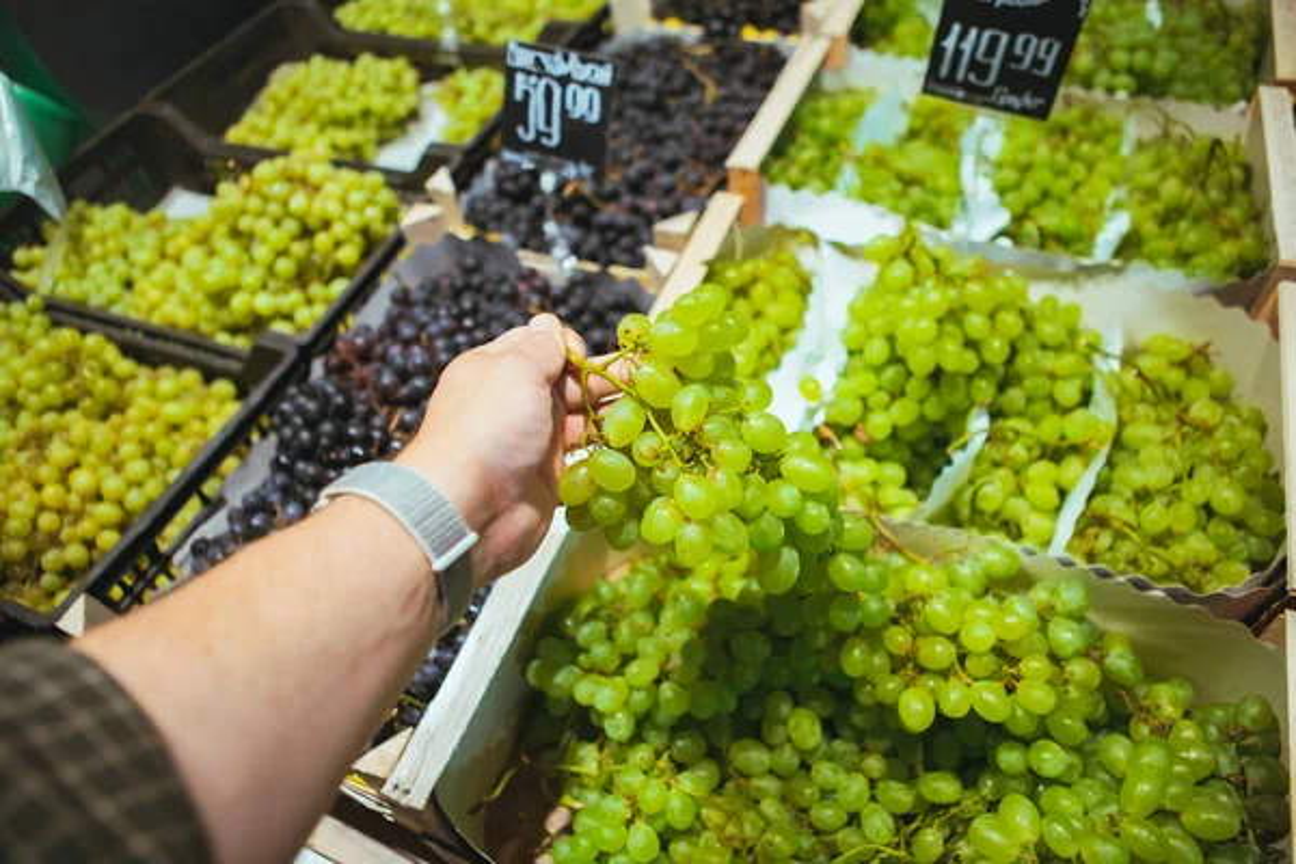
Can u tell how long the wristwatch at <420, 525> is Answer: approximately 6.5 centimeters
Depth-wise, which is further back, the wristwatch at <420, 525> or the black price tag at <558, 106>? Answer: the black price tag
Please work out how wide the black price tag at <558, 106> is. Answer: approximately 9.2 centimeters
